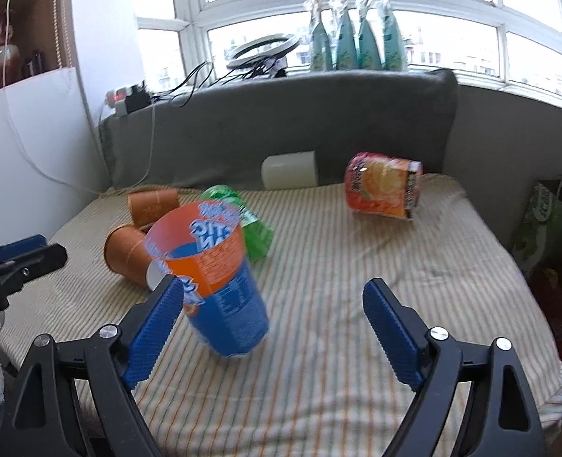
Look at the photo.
Of the point at 80,66 and the point at 72,308, the one sitting further away is the point at 80,66.
The z-distance from the camera to the point at 296,357 is 19.8 cm.
Relative to the point at 440,279, the point at 397,220 is further back by 9.8 cm.
The point at 74,338 is at a depth of 21.5 cm.
The point at 279,368 lies at roughly 19.2 cm from the camera.
The distance from the point at 80,66 to the point at 279,368 is 81.8 cm.
